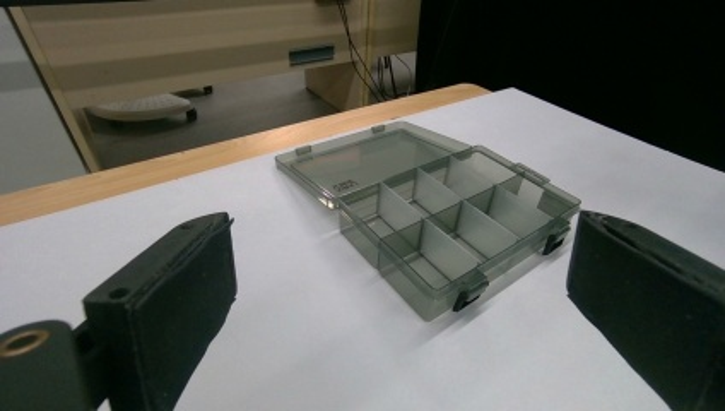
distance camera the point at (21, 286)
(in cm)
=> ~29.2 centimeters
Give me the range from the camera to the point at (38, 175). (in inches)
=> ~46.2 inches
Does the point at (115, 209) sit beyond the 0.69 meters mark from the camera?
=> no
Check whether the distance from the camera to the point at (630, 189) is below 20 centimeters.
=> no
